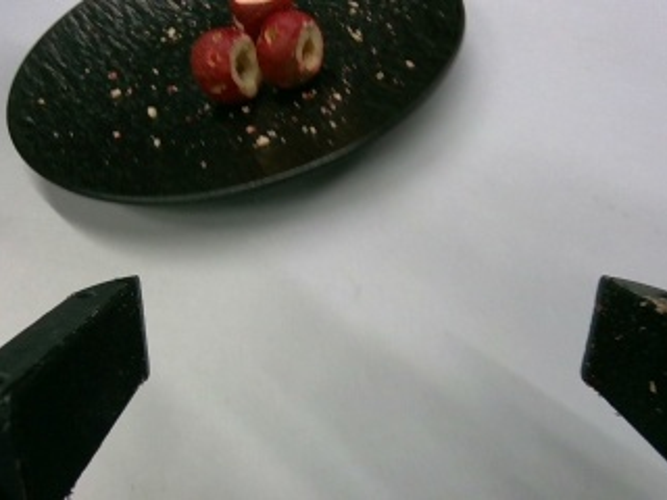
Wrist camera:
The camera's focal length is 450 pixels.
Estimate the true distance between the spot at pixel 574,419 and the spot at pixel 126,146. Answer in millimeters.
I'd say 182 mm.
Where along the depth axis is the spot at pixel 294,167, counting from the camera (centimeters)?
I'd estimate 15.1 cm.
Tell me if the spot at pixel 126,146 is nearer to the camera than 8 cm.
No
